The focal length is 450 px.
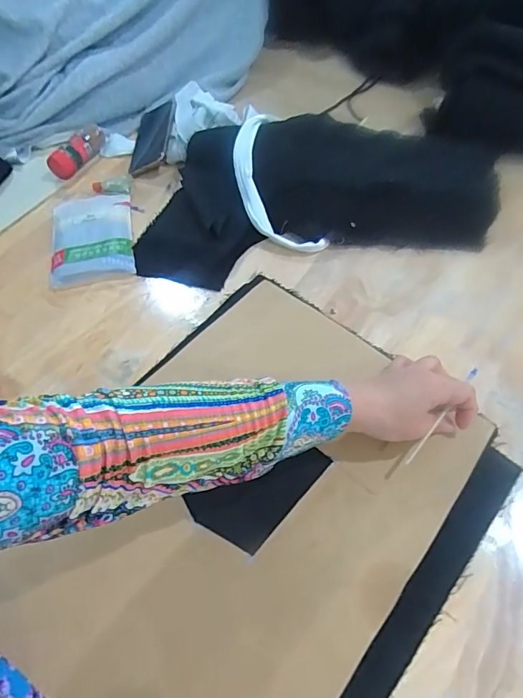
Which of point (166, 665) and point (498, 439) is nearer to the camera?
point (166, 665)

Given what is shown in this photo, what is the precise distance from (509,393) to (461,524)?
153 mm

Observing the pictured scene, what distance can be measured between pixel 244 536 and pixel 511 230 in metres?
0.50

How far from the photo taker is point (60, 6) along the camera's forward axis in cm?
73.8

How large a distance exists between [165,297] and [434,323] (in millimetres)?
331

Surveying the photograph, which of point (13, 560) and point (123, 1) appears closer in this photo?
point (13, 560)

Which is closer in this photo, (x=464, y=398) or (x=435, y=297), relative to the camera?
(x=464, y=398)

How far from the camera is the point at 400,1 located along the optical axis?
80.3 cm

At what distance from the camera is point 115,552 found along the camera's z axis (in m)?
0.39

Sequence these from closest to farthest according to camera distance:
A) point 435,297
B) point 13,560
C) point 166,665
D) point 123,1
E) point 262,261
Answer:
point 166,665
point 13,560
point 435,297
point 262,261
point 123,1

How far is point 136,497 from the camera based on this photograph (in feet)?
1.04

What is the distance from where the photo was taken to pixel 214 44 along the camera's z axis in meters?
0.83

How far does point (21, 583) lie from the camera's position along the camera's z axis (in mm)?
368

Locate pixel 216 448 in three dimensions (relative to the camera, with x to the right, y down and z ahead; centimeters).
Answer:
(-3.4, 7.4, 33.1)

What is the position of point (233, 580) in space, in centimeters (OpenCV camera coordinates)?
(-2.4, 19.2, 37.3)

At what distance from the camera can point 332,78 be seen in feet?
2.75

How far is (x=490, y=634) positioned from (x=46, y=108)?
37.44 inches

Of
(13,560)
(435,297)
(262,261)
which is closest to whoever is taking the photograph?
(13,560)

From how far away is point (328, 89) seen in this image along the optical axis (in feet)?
2.72

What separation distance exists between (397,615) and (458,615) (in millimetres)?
50

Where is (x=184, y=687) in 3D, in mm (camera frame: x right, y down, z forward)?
(-57, 253, 334)

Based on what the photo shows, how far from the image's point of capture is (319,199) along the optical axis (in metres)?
0.59

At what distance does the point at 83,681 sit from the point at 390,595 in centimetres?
24.2
